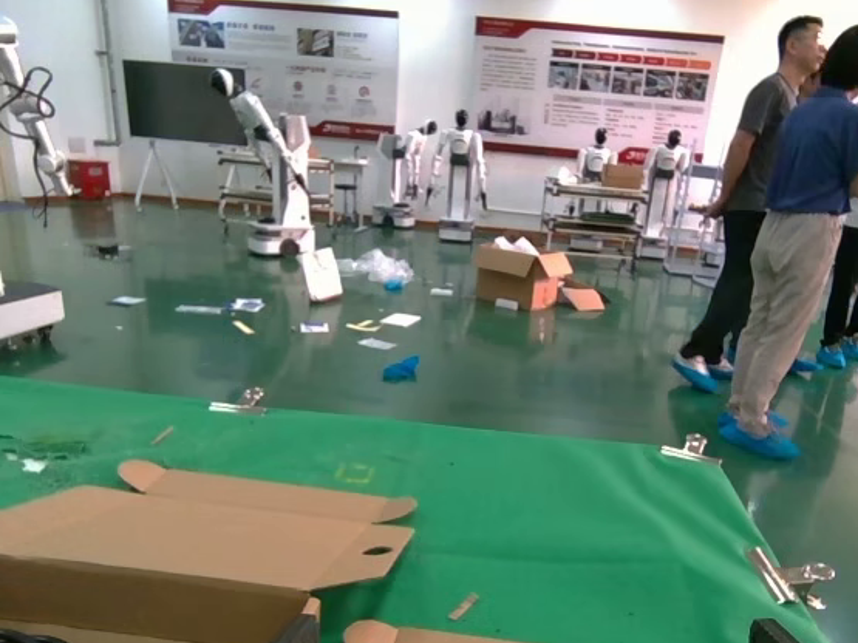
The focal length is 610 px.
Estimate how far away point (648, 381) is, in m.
3.31
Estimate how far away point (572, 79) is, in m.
6.00
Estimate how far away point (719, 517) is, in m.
0.64
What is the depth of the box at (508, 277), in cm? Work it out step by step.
Physical size ≈ 59.4 cm
Edges: (479, 274), (559, 283)
Size in pixels = √((559 - 479)² + (283 - 274)²) = 81 px
Depth = focal length · physical size / size in pixels = 610 · 59.4 / 81 = 447.3 cm
